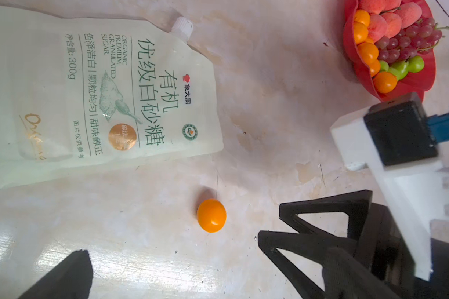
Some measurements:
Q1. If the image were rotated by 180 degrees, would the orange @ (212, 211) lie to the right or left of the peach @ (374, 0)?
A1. right

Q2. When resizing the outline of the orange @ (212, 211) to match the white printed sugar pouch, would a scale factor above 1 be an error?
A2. no

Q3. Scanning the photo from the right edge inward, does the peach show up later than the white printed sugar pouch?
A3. no

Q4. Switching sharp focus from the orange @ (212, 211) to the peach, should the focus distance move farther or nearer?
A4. farther

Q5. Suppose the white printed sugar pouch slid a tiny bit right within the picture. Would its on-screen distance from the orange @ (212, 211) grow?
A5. no

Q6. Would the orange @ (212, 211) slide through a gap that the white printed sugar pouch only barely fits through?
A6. yes

